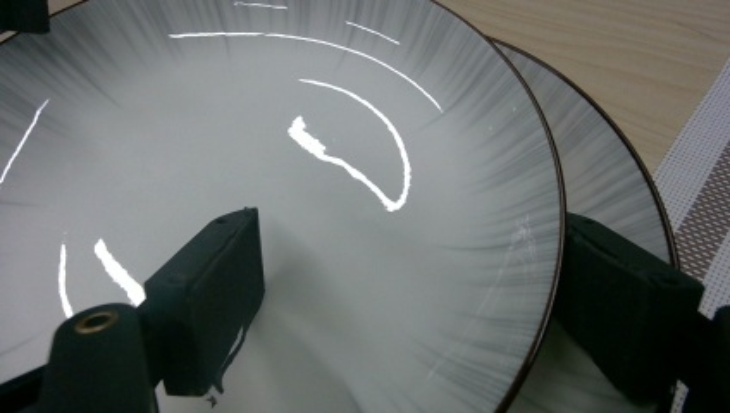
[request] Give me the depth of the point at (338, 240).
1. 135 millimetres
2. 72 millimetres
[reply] 1.
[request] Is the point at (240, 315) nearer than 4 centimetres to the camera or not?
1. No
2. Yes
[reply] 1.
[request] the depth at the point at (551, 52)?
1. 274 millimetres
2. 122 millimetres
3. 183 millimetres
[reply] 3.
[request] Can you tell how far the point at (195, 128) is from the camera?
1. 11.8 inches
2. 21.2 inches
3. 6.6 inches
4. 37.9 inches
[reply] 3.
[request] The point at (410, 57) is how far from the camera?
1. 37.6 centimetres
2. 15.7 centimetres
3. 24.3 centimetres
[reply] 2.
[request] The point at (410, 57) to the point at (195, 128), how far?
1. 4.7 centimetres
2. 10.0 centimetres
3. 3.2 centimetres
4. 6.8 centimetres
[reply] 2.
